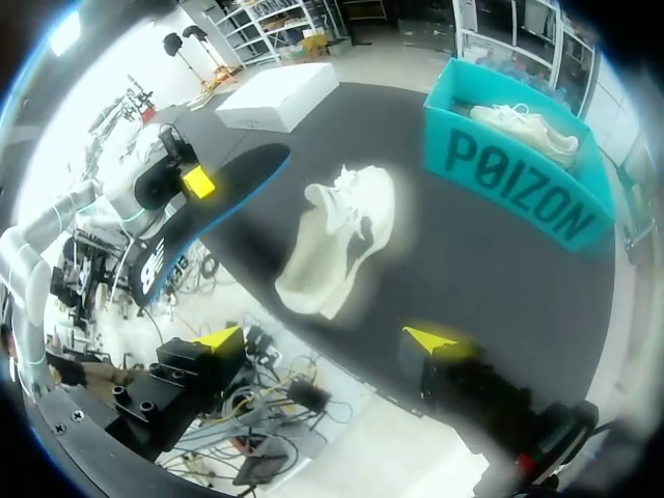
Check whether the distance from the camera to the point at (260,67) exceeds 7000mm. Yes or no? No
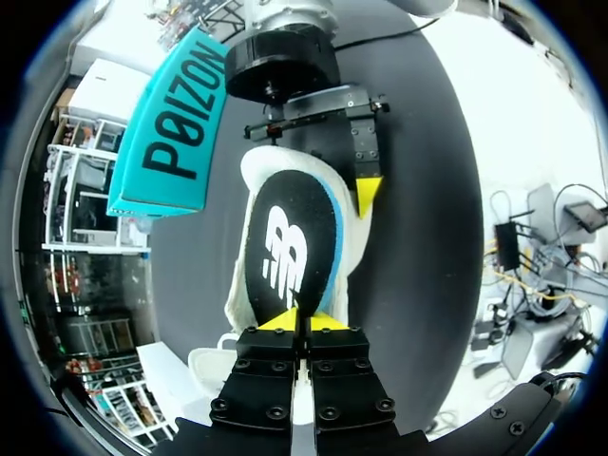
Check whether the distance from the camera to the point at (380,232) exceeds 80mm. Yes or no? Yes
